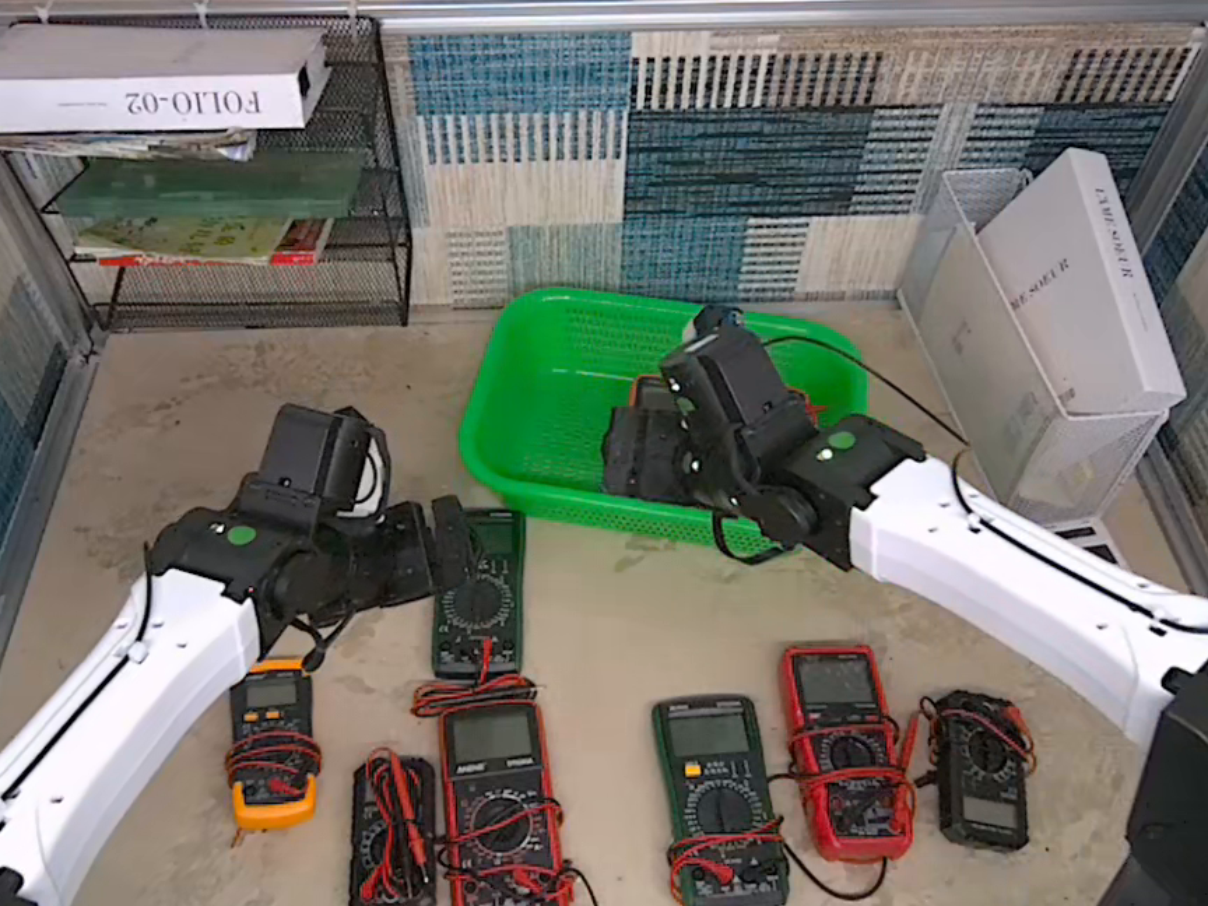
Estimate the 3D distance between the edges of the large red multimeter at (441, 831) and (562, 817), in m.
0.095
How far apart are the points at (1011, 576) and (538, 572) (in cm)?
54.3
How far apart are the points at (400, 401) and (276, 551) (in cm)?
58.9
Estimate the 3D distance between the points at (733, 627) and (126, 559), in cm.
58.8
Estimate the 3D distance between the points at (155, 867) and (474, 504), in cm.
42.4
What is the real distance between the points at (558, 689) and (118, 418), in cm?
56.6
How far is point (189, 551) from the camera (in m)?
0.576
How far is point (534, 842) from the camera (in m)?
0.824
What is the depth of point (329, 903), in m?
0.827
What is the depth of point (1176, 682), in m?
0.466
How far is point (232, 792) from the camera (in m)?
0.841
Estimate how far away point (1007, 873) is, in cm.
84.0
